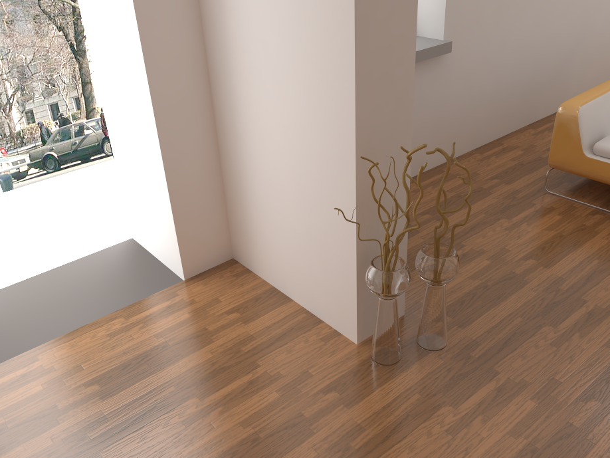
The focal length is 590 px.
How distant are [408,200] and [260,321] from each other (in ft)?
3.78

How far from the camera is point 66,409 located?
2.67 m

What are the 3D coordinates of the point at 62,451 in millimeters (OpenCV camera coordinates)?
(-1020, 932, 2470)

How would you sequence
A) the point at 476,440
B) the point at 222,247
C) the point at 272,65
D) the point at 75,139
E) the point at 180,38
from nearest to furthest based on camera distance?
the point at 476,440 < the point at 272,65 < the point at 180,38 < the point at 222,247 < the point at 75,139

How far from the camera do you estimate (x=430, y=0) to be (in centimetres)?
424

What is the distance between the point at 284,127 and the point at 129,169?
50.6 inches

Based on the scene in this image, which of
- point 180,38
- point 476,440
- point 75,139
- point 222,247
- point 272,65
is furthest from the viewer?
point 75,139

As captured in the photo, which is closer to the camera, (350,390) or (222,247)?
(350,390)

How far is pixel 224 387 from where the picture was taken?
2.74 m

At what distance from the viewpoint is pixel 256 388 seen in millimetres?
2726

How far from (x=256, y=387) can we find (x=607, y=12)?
5.16m

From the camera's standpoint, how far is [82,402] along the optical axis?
2705 millimetres

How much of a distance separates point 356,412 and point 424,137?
2.58 meters

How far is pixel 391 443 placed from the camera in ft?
7.94

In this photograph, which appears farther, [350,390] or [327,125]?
[350,390]

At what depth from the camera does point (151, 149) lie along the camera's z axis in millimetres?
3216

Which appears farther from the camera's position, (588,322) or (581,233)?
(581,233)

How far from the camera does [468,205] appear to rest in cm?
244

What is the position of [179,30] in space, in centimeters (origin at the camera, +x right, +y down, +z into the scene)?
(-63, -99, 295)

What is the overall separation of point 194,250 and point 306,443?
146 cm

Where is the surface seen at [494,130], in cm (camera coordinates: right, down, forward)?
(166, -86, 515)

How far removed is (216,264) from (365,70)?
1768mm

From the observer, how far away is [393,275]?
8.33ft
